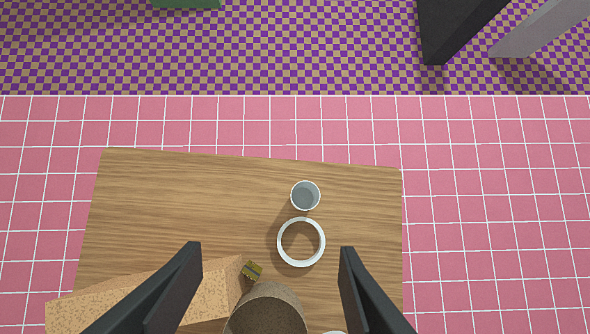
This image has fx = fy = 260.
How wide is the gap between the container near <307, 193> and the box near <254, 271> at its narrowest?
128 mm
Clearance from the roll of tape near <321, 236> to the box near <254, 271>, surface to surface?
43 mm
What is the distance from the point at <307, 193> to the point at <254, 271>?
175 mm
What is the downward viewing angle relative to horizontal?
79°
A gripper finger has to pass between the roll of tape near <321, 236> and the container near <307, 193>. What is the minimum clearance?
12 mm
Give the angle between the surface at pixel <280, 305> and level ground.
0°
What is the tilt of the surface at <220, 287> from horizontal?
0°
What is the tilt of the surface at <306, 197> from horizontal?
0°
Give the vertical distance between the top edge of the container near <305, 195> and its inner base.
80 mm
